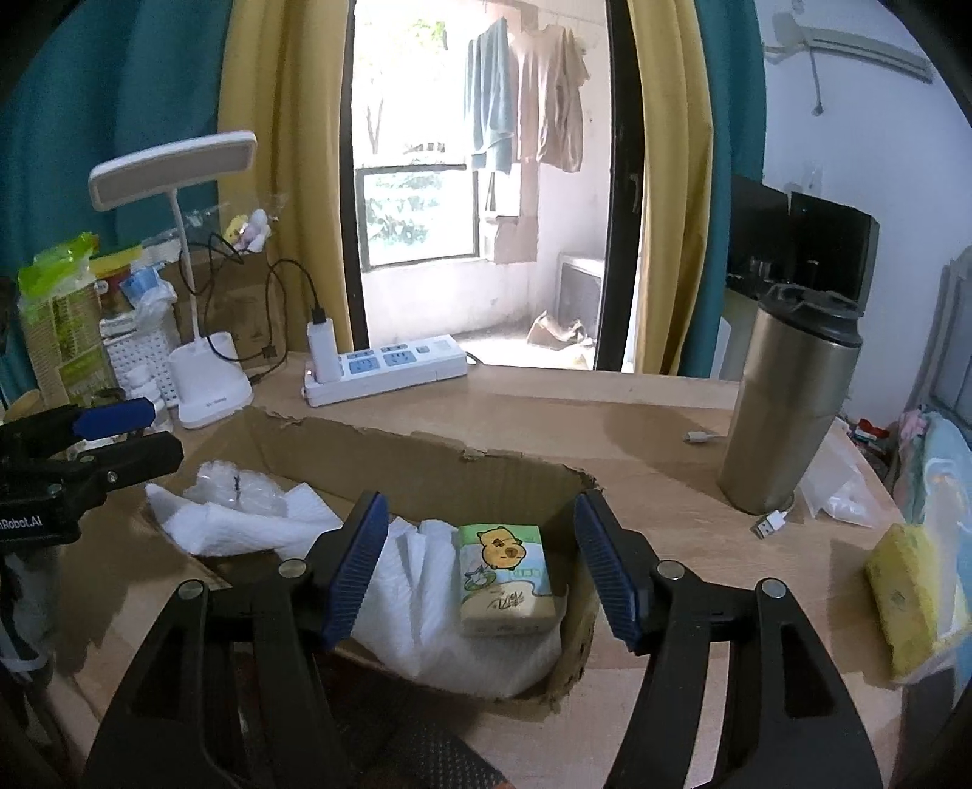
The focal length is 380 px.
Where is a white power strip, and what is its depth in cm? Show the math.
Location: (372, 371)
Opposite edges: (303, 386), (464, 352)
Size in pixels = √((464 − 303)² + (386 − 352)²) = 165 px
True size ≈ 18.8 cm
Depth = focal length × true size ÷ size in pixels = 380 × 18.8 ÷ 165 = 43.3 cm
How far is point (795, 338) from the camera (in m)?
0.167
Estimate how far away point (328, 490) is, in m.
0.264
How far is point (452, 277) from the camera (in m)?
2.321
